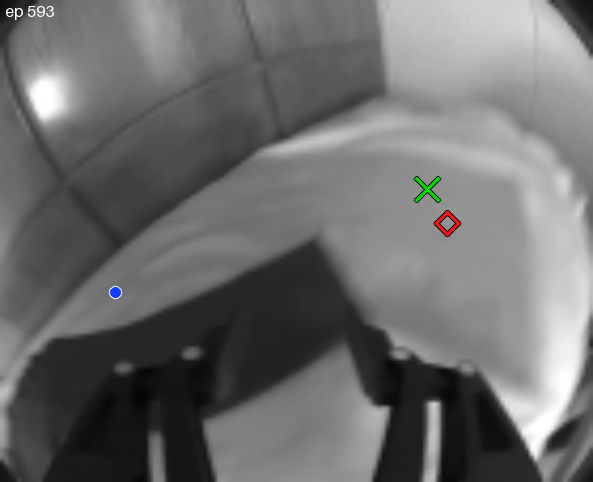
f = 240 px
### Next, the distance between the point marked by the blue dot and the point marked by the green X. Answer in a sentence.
Measured point to point, the point marked by the blue dot and the point marked by the green X are 428 mm apart.

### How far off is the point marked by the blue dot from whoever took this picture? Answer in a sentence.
The camera sees the point marked by the blue dot at a depth of 267 mm.

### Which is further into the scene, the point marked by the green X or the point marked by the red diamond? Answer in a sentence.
Out of the point marked by the green X and the point marked by the red diamond, the one further from the camera is the point marked by the green X.

